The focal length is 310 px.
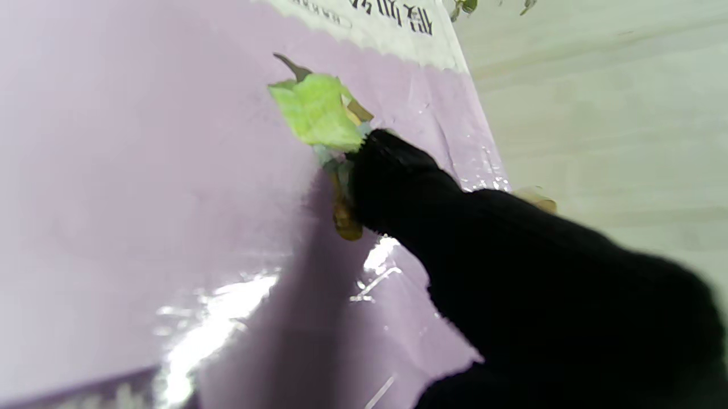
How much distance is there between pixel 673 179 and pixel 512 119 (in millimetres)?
249

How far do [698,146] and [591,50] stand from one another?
26.7 centimetres

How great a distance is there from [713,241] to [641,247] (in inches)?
2.82

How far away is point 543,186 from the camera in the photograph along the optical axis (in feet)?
1.621

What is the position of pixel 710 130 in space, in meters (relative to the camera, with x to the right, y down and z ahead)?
(0.504, -0.103, 0.427)

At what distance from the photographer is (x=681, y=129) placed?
1.455 ft

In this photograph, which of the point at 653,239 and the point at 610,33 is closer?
the point at 653,239

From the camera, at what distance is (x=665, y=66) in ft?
1.661

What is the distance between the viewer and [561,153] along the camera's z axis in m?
0.507

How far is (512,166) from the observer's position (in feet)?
1.754

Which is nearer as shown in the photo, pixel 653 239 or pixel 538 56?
pixel 653 239

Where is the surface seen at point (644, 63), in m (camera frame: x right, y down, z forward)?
(0.503, -0.243, 0.525)

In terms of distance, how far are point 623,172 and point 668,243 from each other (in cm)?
11.3

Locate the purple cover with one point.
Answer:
(141, 188)

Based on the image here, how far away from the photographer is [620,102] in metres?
0.505

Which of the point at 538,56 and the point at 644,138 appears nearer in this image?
the point at 644,138

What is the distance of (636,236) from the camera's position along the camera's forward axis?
411 mm

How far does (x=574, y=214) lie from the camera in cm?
45.7
